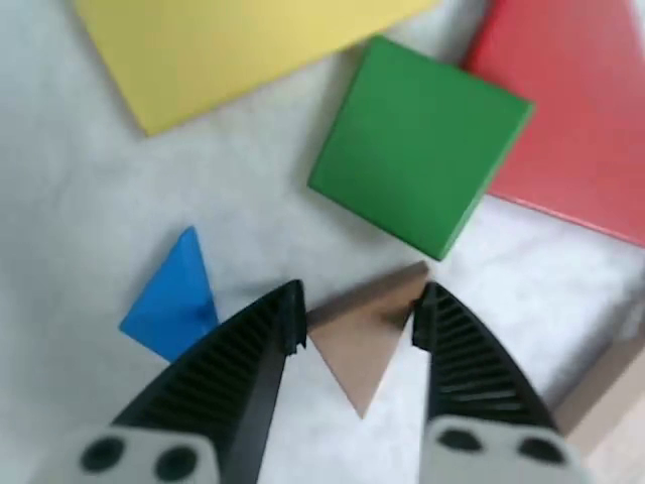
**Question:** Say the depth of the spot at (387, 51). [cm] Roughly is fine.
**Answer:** 10 cm.

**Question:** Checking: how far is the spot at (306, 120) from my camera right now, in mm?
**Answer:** 116 mm.

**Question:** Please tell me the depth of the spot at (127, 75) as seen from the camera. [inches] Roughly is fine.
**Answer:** 4 in.

